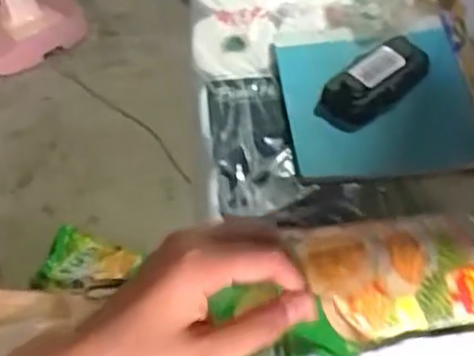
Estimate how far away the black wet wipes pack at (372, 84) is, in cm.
61.5
